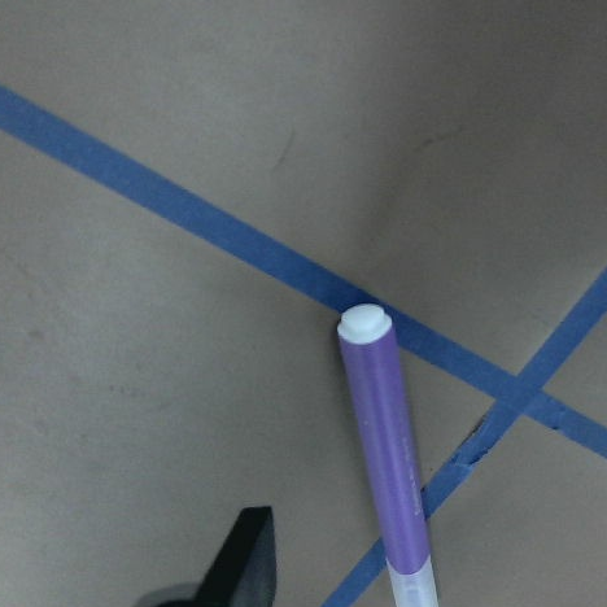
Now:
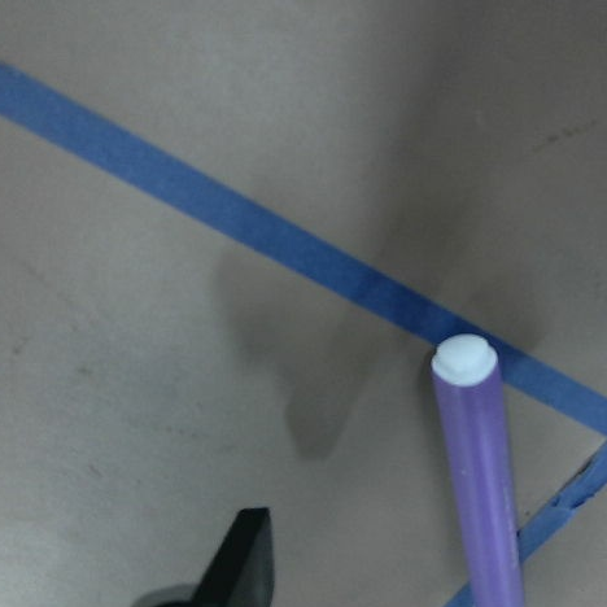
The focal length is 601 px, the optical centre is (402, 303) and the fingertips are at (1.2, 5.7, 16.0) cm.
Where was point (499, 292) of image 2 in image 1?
[393, 269]
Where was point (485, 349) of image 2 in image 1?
[382, 315]
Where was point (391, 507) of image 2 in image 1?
[310, 463]
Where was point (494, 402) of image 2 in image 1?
[391, 361]
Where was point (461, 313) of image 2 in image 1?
[362, 286]
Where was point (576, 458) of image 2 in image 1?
[470, 418]
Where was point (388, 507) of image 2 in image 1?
[308, 463]
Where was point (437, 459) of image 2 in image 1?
[349, 418]
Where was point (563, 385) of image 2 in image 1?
[454, 352]
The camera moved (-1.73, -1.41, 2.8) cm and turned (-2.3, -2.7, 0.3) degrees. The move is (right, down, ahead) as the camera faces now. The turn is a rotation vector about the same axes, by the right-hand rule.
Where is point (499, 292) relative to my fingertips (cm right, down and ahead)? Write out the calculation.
Match in image 1: (393, 269)
Lens distortion: small
Corrected for the turn = (393, 269) rotated by (2.3, 2.7, -0.3) degrees = (421, 245)
Parallax in x = 421 - 499 = -78 px
Pixels from centre = 421 - 402 = 19 px
Depth = (focal length × move right - pixels from centre × move ahead) / parallax = (601 × (-1.73) - 19 × 2.8) / (-78) = (-1039.73 - 53.2) / (-78) = -1092.93 / (-78) = 14.0 cm
Right of the camera = (x - centre x) × depth / focal length = (499 - 402) × 14.0 / 601 = 2.3 cm
Down from the camera = (y - centre y) × depth / focal length = (292 - 303) × 14.0 / 601 = -0.3 cm
Offset = (right, down, depth) - fingertips = (2.3, -0.3, 14.0) - (1.2, 5.7, 16.0) = (1.1, -6.0, -2.0) cm
Is that point where the fingertips would close? no
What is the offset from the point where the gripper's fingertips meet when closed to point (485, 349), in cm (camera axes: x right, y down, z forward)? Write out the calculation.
Match in image 1: (382, 315)
Lens distortion: small
Corrected for the turn = (382, 315) rotated by (2.3, 2.7, -0.3) degrees = (410, 291)
Parallax in x = 410 - 485 = -75 px
Pixels from centre = 410 - 402 = 8 px
Depth = (focal length × move right - pixels from centre × move ahead) / parallax = (601 × (-1.73) - 8 × 2.8) / (-75) = (-1039.73 - 22.4) / (-75) = -1062.13 / (-75) = 14.2 cm
Right of the camera = (x - centre x) × depth / focal length = (485 - 402) × 14.2 / 601 = 2.0 cm
Down from the camera = (y - centre y) × depth / focal length = (349 - 303) × 14.2 / 601 = 1.1 cm
Offset = (right, down, depth) - fingertips = (2.0, 1.1, 14.2) - (1.2, 5.7, 16.0) = (0.8, -4.6, -1.8) cm
Is that point where the fingertips would close? no
